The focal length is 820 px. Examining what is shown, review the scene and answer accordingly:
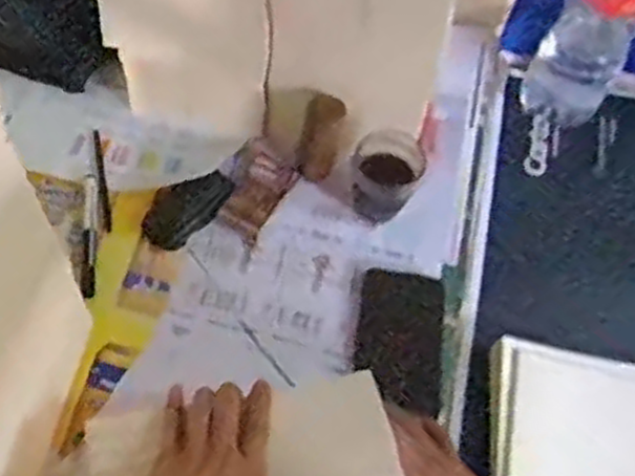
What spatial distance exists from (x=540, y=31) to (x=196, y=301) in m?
0.541

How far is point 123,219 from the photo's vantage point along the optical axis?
0.883 metres

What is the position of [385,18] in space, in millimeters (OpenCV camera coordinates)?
(63, -213, 804)

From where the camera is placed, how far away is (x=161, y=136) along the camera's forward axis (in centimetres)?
94.7

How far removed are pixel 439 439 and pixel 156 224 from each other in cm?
35.2

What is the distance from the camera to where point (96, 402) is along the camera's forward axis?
791 millimetres

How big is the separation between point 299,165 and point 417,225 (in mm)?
140

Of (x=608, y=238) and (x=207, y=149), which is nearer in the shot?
(x=207, y=149)

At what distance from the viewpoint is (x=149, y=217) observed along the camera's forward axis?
34.79 inches

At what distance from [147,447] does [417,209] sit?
430 millimetres

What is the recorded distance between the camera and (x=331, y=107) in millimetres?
851

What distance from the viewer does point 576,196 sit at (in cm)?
108.8

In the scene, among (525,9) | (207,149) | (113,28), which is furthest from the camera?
(525,9)

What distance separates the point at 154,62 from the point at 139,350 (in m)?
0.311

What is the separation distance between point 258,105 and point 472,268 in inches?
11.30

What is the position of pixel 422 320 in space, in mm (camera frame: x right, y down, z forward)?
(99, 81, 875)

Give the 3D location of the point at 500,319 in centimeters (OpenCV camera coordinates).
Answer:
(21.3, 9.6, 107.9)

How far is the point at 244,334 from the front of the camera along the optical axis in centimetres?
83.7

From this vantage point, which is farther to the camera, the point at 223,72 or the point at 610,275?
the point at 610,275

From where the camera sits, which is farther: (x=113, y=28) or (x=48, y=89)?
(x=48, y=89)

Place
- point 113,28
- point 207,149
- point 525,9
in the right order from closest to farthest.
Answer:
point 113,28 < point 207,149 < point 525,9

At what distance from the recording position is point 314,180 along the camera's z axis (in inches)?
36.72

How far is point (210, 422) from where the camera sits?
62.4 cm
